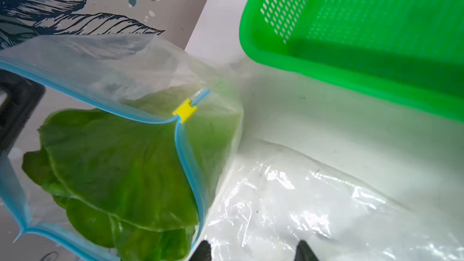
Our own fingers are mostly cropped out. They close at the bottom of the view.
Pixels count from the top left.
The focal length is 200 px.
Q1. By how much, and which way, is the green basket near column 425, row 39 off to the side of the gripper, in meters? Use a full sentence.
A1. The horizontal offset in the image from the tool tip to the green basket near column 425, row 39 is 0.208 m to the right.

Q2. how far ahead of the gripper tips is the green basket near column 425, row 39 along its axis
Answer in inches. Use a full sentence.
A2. Only counting the approach direction, the green basket near column 425, row 39 is forward of the fingertip plane by 8.0 in.

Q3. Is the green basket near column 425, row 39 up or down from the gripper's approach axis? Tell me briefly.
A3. It's up in the gripper's frame.

